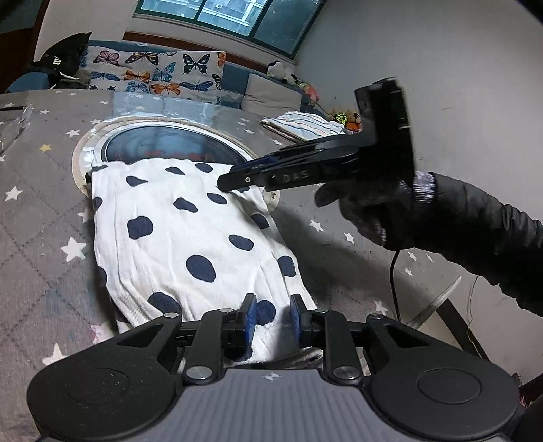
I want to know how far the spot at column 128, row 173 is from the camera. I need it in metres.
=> The depth is 0.19 m.
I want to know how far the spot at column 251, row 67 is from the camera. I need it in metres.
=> The depth is 2.05 m.
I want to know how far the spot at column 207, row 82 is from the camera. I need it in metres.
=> The depth is 1.62 m.
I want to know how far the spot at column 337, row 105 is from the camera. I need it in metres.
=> The depth is 2.18 m.
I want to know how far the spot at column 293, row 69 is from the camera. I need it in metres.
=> The depth is 2.57 m.
